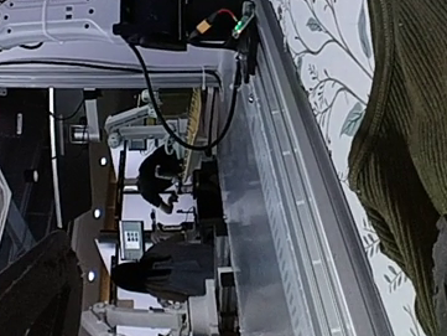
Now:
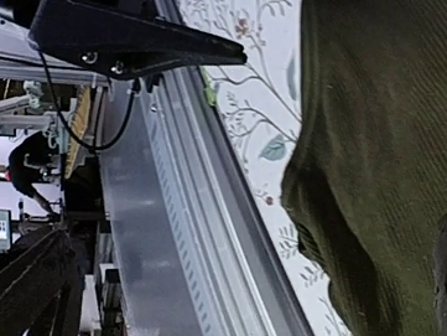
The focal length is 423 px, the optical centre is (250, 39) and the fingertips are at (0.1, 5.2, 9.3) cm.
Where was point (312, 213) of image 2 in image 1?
[387, 194]
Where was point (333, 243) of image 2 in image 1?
[416, 233]
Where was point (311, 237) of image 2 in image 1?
[386, 227]
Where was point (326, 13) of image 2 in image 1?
out of view
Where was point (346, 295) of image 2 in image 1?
[428, 303]
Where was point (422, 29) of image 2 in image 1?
out of view
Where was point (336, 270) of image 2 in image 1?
[418, 271]
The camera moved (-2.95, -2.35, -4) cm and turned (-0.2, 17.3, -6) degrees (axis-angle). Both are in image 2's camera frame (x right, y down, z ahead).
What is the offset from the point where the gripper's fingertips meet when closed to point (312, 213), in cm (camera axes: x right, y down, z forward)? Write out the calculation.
Same point in image 1: (387, 194)
Lens distortion: large, but it has little effect on this depth
Without the rotation = (387, 194) rotated by (0.2, -17.3, 6) degrees = (239, 192)
Disparity in x = 239 - 312 = -73 px
Pixels from centre = 239 - 250 = -11 px
Depth = (focal length · move right - pixels from centre · move ahead) / disparity = (423 · (-2.95) - (-11) · (-4)) / (-73) = (-1247.85 - 44) / (-73) = -1291.85 / (-73) = 17.7 cm
Right of the camera ≈ 2.8 cm
Down from the camera ≈ 7.8 cm
From the fingertips = (right, down, depth) - fingertips = (2.8, 7.8, 17.7) - (0.1, 5.2, 9.3) = (2.7, 2.6, 8.4) cm
Between the fingers? no
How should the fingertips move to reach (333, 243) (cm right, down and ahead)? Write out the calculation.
Same point in image 1: (416, 233)
Lens distortion: large, but it has little effect on this depth
Without the rotation = (416, 233) rotated by (0.2, -17.3, 6) degrees = (261, 228)
Disparity in x = 261 - 333 = -72 px
Pixels from centre = 261 - 250 = 11 px
Depth = (focal length · move right - pixels from centre · move ahead) / disparity = (423 · (-2.95) - 11 · (-4)) / (-72) = (-1247.85 - (-44)) / (-72) = -1203.85 / (-72) = 16.7 cm
Right of the camera ≈ 3.6 cm
Down from the camera ≈ 8.8 cm
From the fingertips = (right, down, depth) - fingertips = (3.6, 8.8, 16.7) - (0.1, 5.2, 9.3) = (3.5, 3.6, 7.4) cm
Between the fingers? no
